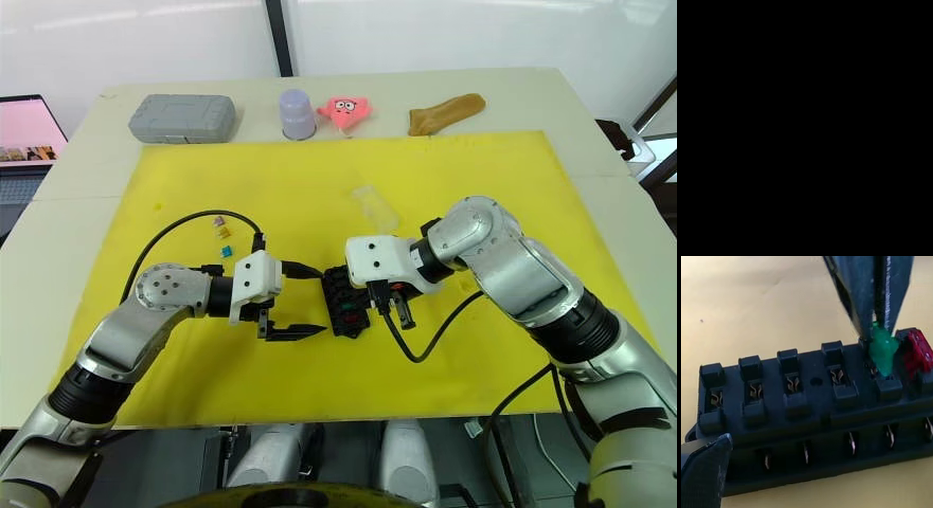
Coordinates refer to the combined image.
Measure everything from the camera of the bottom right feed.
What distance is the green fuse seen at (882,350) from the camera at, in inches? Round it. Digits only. 4
